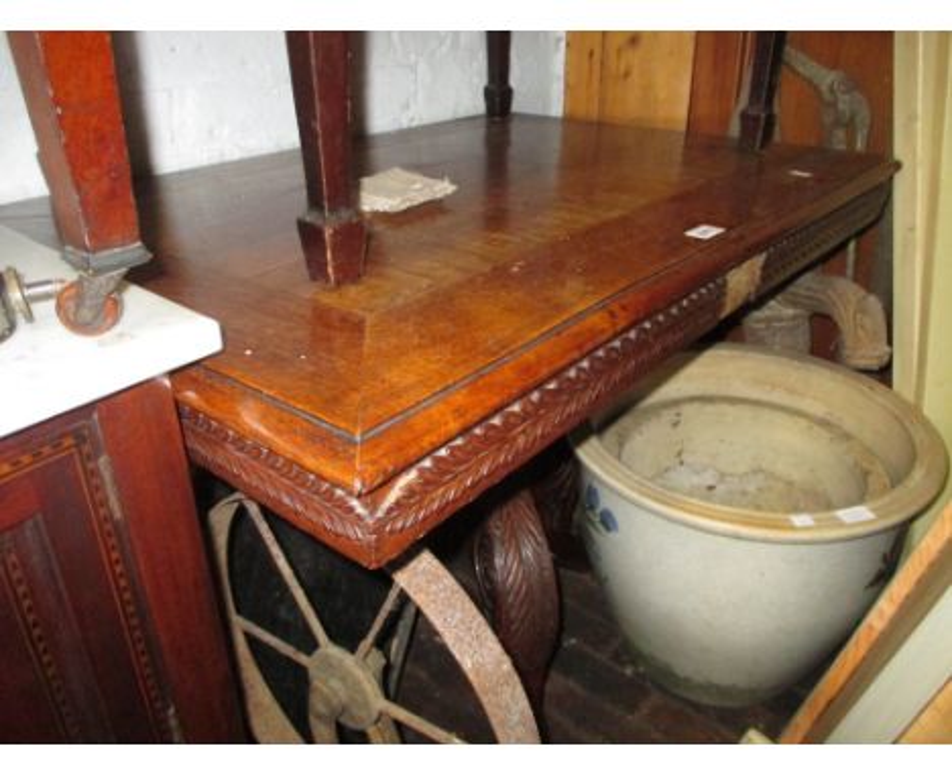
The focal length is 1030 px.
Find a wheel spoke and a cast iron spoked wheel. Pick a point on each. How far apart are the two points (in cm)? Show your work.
Wheel spoke: pixel (287, 574), depth ≈ 130.3 cm
Cast iron spoked wheel: pixel (352, 641), depth ≈ 146.1 cm
Difference in the image plane ≈ 14.0 cm
Depth difference = 146.1 − 130.3 = 15.8 cm
Distance = √(difference in the image plane² + depth difference²) = √(14.0² + 15.8²) = 21.1 cm
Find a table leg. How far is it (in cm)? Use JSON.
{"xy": [521, 588], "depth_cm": 134.4}
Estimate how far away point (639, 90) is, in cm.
195.5
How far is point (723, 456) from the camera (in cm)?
176.5
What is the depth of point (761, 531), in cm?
127.3
